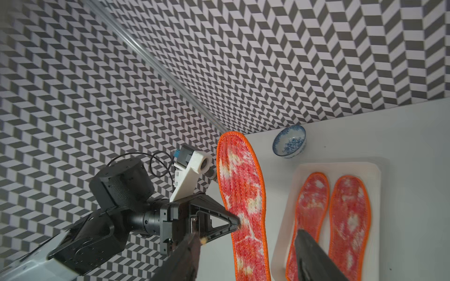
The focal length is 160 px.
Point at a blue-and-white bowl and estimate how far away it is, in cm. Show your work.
Location: (289, 142)
Opposite edges: (272, 148), (305, 137)
Span in the image = sqrt((305 - 272)^2 + (148 - 137)^2) = 35 px
True span ≈ 11.2 cm
Distance from the camera = focal length * true span / span in the image = 160 * 11.2 / 35 = 51.2 cm
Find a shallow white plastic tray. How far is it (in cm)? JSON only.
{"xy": [364, 170], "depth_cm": 34.7}
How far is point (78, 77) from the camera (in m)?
0.538
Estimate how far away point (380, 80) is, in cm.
37.3
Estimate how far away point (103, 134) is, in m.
0.576
